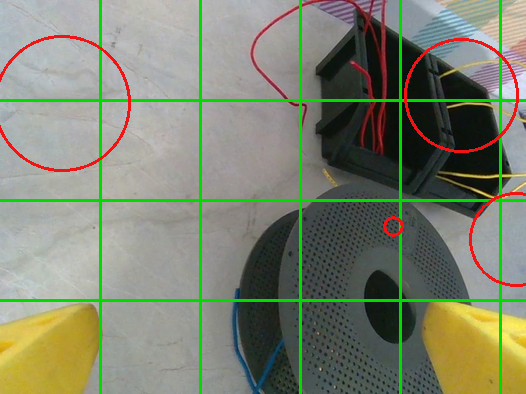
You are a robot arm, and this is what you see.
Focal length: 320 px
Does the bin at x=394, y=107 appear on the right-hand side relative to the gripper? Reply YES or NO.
YES
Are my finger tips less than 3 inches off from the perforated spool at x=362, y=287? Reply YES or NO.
NO
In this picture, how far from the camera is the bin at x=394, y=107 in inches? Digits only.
16.5
